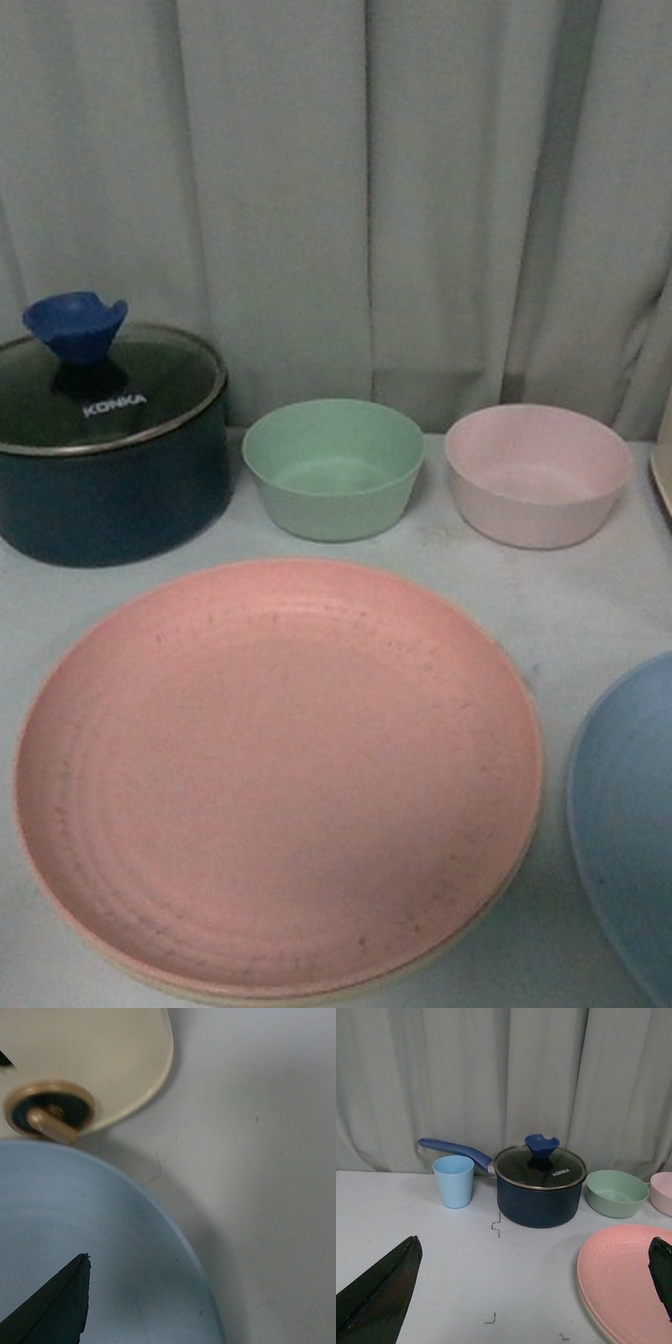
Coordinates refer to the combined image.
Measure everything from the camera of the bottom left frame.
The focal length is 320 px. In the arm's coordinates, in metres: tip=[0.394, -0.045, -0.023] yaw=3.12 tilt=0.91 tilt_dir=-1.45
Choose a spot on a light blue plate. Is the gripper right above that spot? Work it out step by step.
Light blue plate: at (21, 1243)
Spot straight below the gripper: (218, 1275)
Gap right in the image ≈ -0.104 m
Gap up in the image ≈ 0.016 m
Image right, in the arm's axes = (cos(yaw), sin(yaw)) = (cos(3.12), sin(3.12)) = (-1.000, 0.022)
Image up, in the arm's axes = (-sin(yaw), cos(yaw)) = (-0.022, -1.000)
Move = gap right * image right + gap up * image up = -0.104 * (-1.000, 0.022) + 0.016 * (-0.022, -1.000) = (0.104, -0.018) m
New position = tip + move = (0.394, -0.045) + (0.104, -0.018) = (0.498, -0.063) m
Distance to move = sqrt(0.104^2 + (-0.018)^2) = 0.106 m
Lined up (within 0.02 m)? 0.106 >= 0.02, so no
